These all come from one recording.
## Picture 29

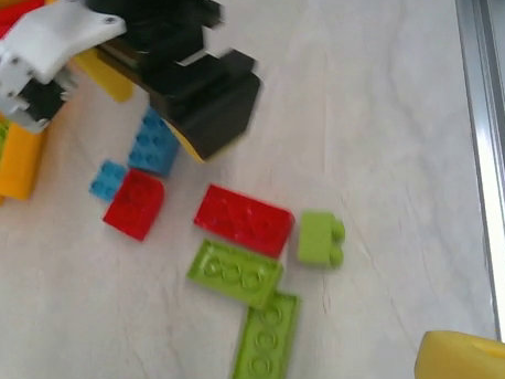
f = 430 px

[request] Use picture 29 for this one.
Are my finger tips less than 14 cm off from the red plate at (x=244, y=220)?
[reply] no
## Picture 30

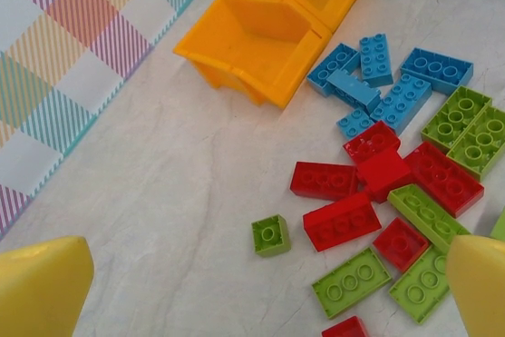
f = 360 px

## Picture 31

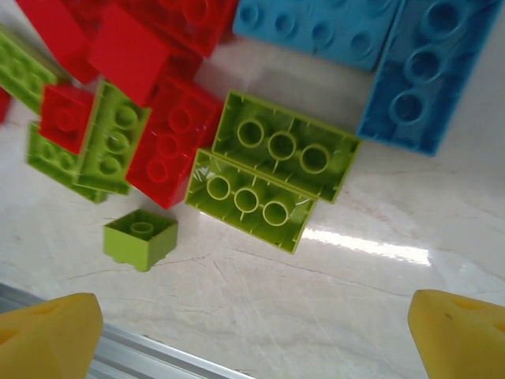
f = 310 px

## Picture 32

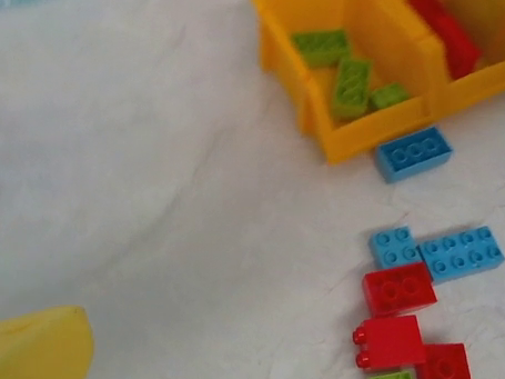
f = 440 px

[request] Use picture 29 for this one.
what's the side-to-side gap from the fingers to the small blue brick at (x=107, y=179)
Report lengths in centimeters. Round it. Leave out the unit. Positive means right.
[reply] -7
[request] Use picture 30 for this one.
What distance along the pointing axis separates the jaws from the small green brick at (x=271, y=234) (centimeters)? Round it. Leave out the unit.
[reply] 21
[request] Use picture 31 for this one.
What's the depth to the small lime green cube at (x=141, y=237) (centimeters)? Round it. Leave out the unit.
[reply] 18
